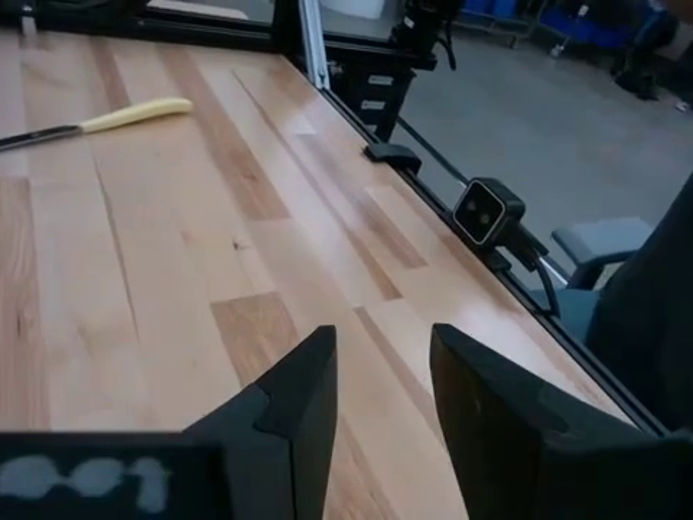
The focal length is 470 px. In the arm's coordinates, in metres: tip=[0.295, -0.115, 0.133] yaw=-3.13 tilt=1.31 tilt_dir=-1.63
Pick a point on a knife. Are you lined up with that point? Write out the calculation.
Knife: at (168, 106)
Where the gripper would land, going straight down: below the picture
Gap right in the picture ≈ -0.162 m
Gap up in the picture ≈ 0.367 m
Picture right, in the arm's axes = (cos(yaw), sin(yaw)) = (cos(-3.13), sin(-3.13)) = (-1.000, -0.012)
Picture up, in the arm's axes = (-sin(yaw), cos(yaw)) = (0.012, -1.000)
Move = gap right · picture right + gap up · picture up = -0.162 · (-1.000, -0.012) + 0.367 · (0.012, -1.000) = (0.166, -0.365) m
Goal = tip + move = (0.295, -0.115) + (0.166, -0.365) = (0.461, -0.480) m
Length of the move = √(0.166² + (-0.365)²) = 0.401 m
Lined up (within 0.02 m)? 0.401 ≥ 0.02, so no
